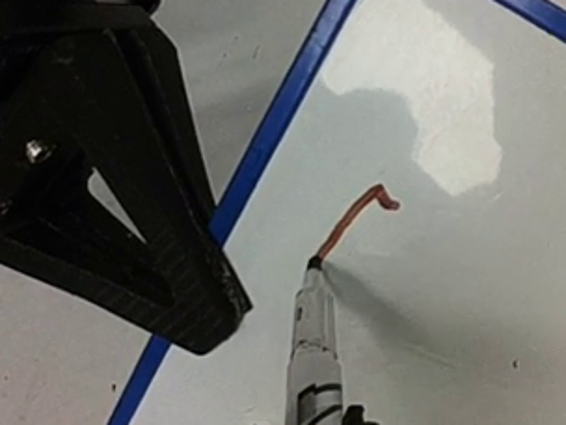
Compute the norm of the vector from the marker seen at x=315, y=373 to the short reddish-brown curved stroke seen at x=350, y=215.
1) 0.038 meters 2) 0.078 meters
1)
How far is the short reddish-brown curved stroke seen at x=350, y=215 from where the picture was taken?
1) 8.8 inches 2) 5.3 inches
2)
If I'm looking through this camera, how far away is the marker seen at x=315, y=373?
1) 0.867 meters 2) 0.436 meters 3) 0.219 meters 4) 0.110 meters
4)
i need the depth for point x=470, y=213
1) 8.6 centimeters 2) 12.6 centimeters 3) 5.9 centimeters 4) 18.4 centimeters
2)
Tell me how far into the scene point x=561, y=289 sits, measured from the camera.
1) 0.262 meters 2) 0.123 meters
2)
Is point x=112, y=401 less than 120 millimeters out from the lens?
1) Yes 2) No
2)
